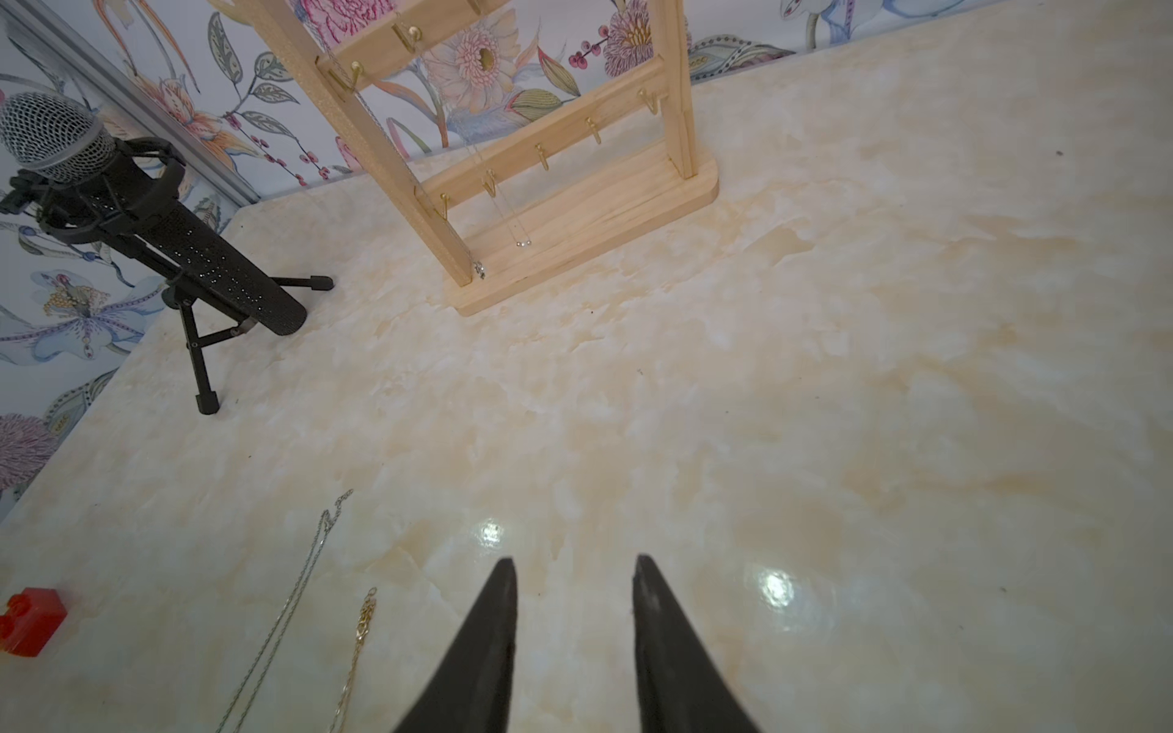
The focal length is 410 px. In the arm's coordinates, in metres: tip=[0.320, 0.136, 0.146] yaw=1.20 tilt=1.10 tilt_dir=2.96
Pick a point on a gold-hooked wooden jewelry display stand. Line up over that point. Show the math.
Gold-hooked wooden jewelry display stand: pixel (591, 222)
Spot straight below the gripper: (671, 623)
Gap right in the picture ~ -0.030 m
Gap up in the picture ~ 0.267 m
Picture right, in the arm's axes = (cos(yaw), sin(yaw)) = (cos(1.20), sin(1.20)) = (0.362, 0.932)
Picture up, in the arm's axes = (-sin(yaw), cos(yaw)) = (-0.932, 0.362)
Move = gap right * picture right + gap up * picture up = -0.030 * (0.362, 0.932) + 0.267 * (-0.932, 0.362) = (-0.260, 0.069) m
Target = tip + move = (0.320, 0.136) + (-0.260, 0.069) = (0.060, 0.205) m
Length of the move = sqrt((-0.260)**2 + 0.069**2) = 0.269 m
Lined up to begin with (within 0.02 m)? 0.269 >= 0.02, so no
